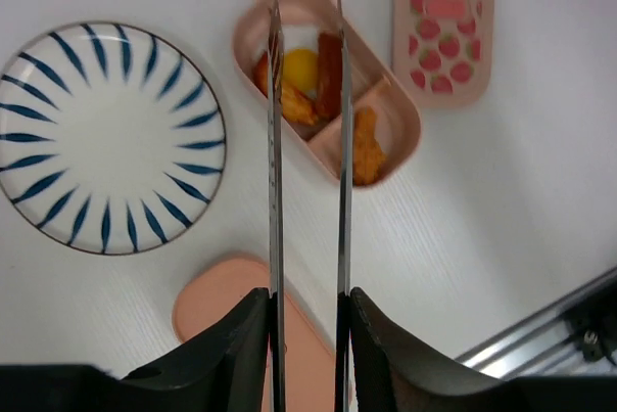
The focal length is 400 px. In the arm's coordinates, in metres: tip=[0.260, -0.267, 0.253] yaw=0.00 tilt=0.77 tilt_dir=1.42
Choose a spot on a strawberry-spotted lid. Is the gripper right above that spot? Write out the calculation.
Strawberry-spotted lid: at (443, 36)
Spot straight below the gripper: (273, 237)
Gap right in the picture: about 0.169 m
Gap up in the picture: about 0.196 m
Picture right, in the arm's axes = (cos(yaw), sin(yaw)) = (cos(0.00), sin(0.00)) = (1.000, 0.000)
Picture up, in the arm's axes = (-sin(yaw), cos(yaw)) = (0.000, 1.000)
Move = gap right * picture right + gap up * picture up = 0.169 * (1.000, 0.000) + 0.196 * (0.000, 1.000) = (0.169, 0.196) m
Target = tip + move = (0.260, -0.267) + (0.169, 0.196) = (0.429, -0.071) m
Distance to move = sqrt(0.169^2 + 0.196^2) = 0.259 m
Lined up (within 0.02 m)? 0.259 >= 0.02, so no
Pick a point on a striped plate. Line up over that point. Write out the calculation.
Striped plate: at (107, 138)
Spot straight below the gripper: (273, 237)
Gap right in the picture: about -0.150 m
Gap up in the picture: about 0.095 m
Picture right, in the arm's axes = (cos(yaw), sin(yaw)) = (cos(0.00), sin(0.00)) = (1.000, 0.000)
Picture up, in the arm's axes = (-sin(yaw), cos(yaw)) = (0.000, 1.000)
Move = gap right * picture right + gap up * picture up = -0.150 * (1.000, 0.000) + 0.095 * (0.000, 1.000) = (-0.150, 0.095) m
Target = tip + move = (0.260, -0.267) + (-0.150, 0.095) = (0.110, -0.172) m
Distance to move = sqrt((-0.150)^2 + 0.095^2) = 0.178 m
Lined up before moving (within 0.02 m)? 0.178 >= 0.02, so no
